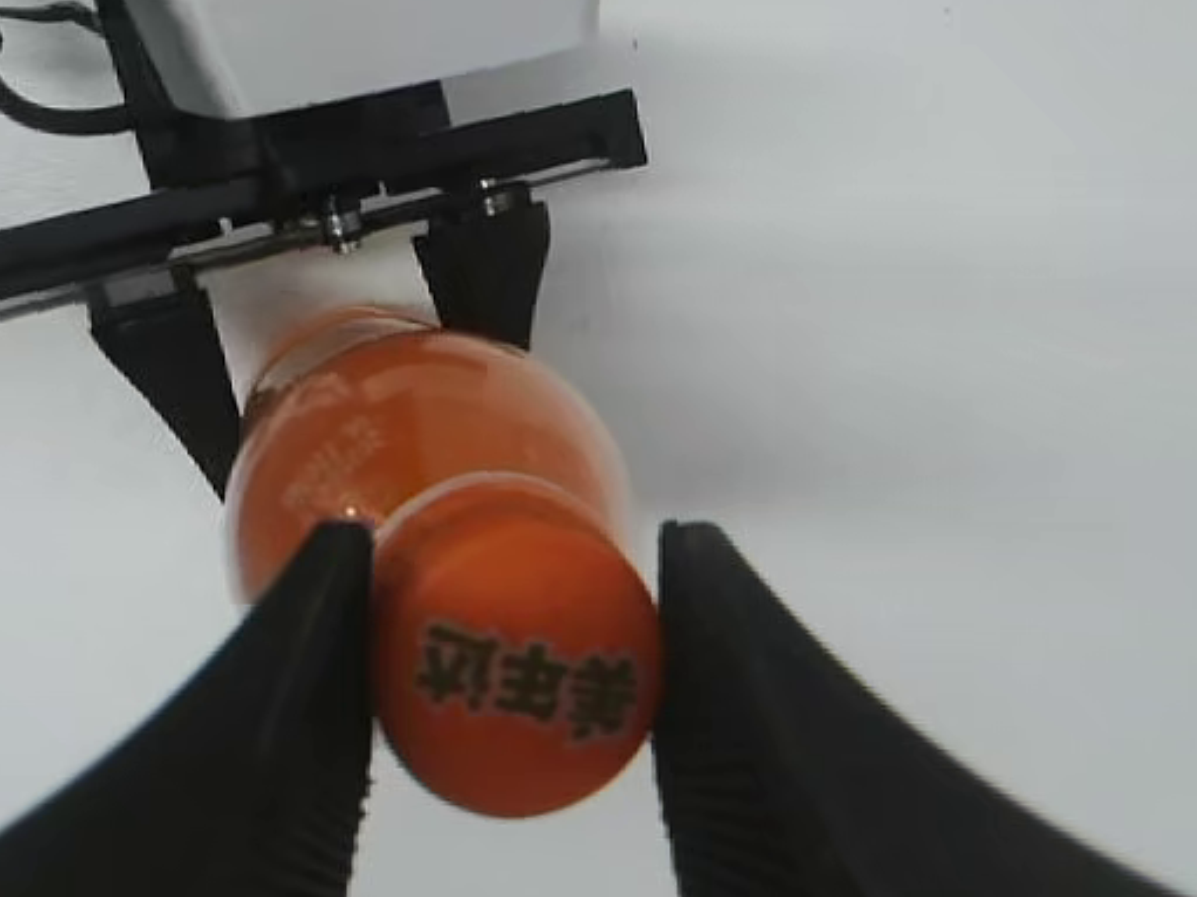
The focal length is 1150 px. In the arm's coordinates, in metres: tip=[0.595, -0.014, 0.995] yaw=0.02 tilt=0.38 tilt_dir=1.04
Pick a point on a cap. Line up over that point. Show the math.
Cap: pixel (514, 670)
Going straight down, the gripper lands at: (519, 615)
Offset right in the image ≈ -0.004 m
Offset up in the image ≈ -0.001 m
Image right, in the arm's axes = (cos(yaw), sin(yaw)) = (cos(0.02), sin(0.02)) = (1.000, 0.020)
Image up, in the arm's axes = (-sin(yaw), cos(yaw)) = (-0.020, 1.000)
Move = offset right * image right + offset up * image up = -0.004 * (1.000, 0.020) + (-0.001) * (-0.020, 1.000) = (-0.004, -0.001) m
Target = tip + move = (0.595, -0.014) + (-0.004, -0.001) = (0.591, -0.015) m
Distance to move = sqrt((-0.004)^2 + (-0.001)^2) = 0.004 m
Already lined up (within 0.02 m)? 0.004 < 0.02, so yes
